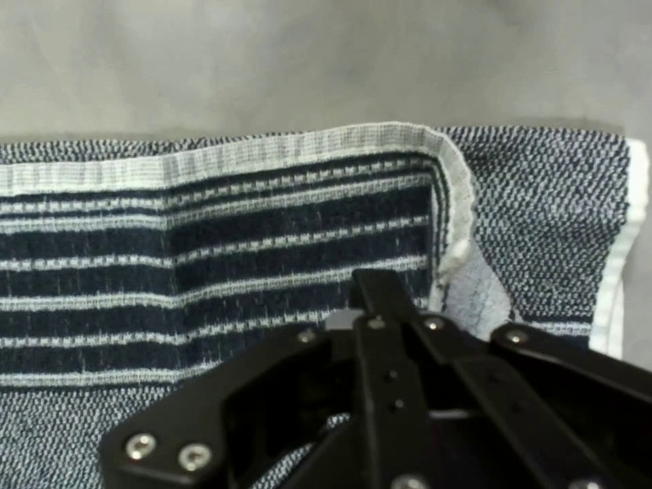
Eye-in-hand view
[INFO] range to the spot at (58, 47): 9.3 inches.
[INFO] the spot at (476, 19) camera distance: 9.6 inches.
[INFO] the spot at (448, 422) depth from viewpoint: 3.8 inches.
[INFO] the spot at (535, 104) depth: 9.9 inches.
[INFO] range to the spot at (43, 322): 9.6 inches.
[INFO] estimated 3D distance, the spot at (1, 401) to the spot at (58, 47): 7.3 inches.
[INFO] the spot at (1, 401) z-depth: 9.8 inches.
